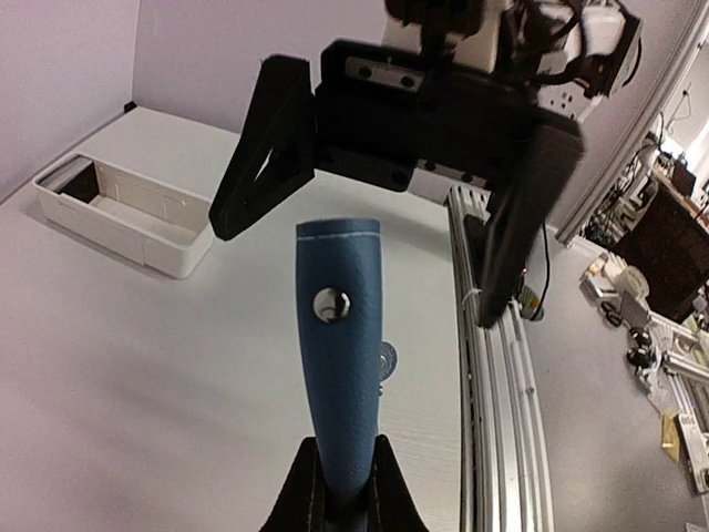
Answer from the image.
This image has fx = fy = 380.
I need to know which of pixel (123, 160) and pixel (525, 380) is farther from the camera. pixel (123, 160)
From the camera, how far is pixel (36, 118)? 0.444m
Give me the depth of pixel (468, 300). 0.554m
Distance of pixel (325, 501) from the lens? 0.073m
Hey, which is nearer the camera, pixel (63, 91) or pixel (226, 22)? pixel (63, 91)
